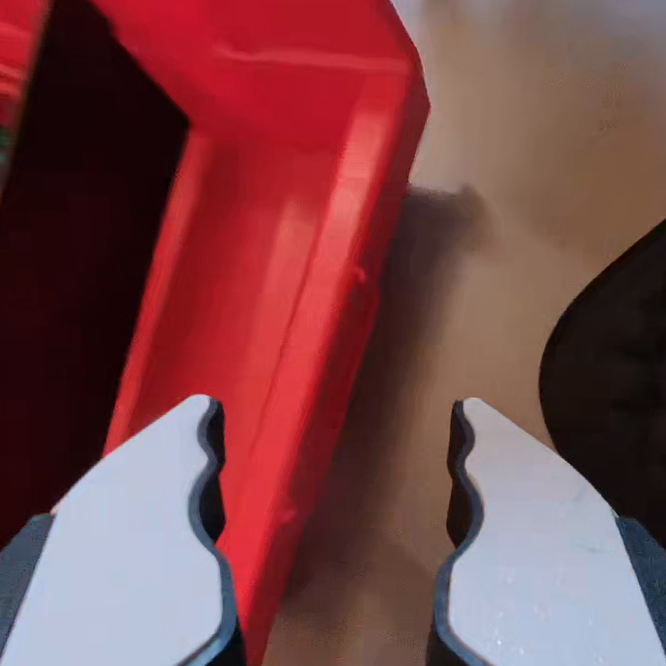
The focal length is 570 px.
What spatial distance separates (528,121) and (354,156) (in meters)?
0.08

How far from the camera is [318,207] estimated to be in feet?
0.79

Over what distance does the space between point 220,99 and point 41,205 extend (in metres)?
0.08

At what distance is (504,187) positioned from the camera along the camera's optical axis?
220 millimetres

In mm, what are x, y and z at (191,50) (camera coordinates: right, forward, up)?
(-46, 208, 87)

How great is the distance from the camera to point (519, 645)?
0.06 meters

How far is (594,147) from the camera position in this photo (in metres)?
0.21

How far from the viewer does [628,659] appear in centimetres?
6.2

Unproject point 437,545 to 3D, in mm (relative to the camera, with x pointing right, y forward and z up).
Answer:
(38, 197, -79)

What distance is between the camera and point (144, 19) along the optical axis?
203mm

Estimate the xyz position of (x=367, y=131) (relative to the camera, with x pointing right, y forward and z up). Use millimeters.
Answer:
(10, 181, 55)

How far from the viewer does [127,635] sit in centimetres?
6.6

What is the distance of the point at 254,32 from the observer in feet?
0.62

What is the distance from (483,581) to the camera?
0.07 m
